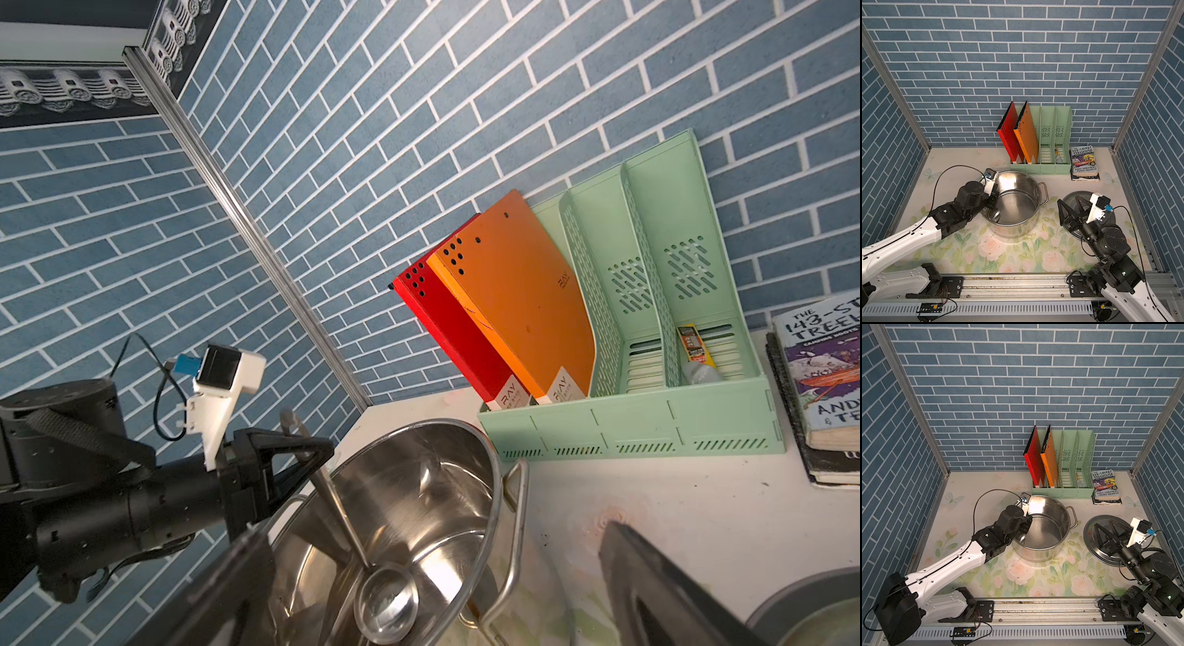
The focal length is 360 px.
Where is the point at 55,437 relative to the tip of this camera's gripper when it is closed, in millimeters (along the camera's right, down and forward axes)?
(-243, 16, 136)

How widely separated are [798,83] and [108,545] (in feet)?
2.514

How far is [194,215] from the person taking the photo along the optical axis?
0.849m

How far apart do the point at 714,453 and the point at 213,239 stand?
39.73 inches

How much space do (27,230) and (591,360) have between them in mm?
970

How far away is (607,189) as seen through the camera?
0.539m

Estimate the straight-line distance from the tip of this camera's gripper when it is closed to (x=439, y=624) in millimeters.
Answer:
164

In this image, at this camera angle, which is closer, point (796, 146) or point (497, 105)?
point (796, 146)

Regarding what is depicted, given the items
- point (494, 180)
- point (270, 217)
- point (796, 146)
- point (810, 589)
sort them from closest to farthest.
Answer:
1. point (810, 589)
2. point (796, 146)
3. point (494, 180)
4. point (270, 217)

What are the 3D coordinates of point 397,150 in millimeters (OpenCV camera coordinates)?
(-60, -297, 684)

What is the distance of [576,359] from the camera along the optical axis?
52.1 centimetres

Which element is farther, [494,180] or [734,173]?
[494,180]

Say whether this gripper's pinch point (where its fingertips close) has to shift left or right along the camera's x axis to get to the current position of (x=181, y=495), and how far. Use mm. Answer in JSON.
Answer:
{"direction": "left", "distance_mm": 187}

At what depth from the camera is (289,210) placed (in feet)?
2.854

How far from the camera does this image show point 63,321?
25.08 inches

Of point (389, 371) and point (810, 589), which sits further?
point (389, 371)

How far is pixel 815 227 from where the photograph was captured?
18.22 inches

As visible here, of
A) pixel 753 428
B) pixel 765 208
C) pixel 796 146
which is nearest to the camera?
pixel 753 428

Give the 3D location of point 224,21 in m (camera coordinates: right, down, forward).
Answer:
(-0.391, -0.534, 0.706)

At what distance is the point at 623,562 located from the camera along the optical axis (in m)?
0.082

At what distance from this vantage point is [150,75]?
32.38 inches

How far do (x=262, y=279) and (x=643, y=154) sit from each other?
0.848m

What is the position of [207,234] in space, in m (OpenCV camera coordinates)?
(-0.529, -0.194, 0.864)

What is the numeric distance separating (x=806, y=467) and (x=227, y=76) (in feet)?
3.508

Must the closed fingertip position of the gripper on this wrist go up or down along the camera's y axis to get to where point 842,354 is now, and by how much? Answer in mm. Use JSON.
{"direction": "up", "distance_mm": 24}

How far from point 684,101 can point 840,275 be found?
0.288m

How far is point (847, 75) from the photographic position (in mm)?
396
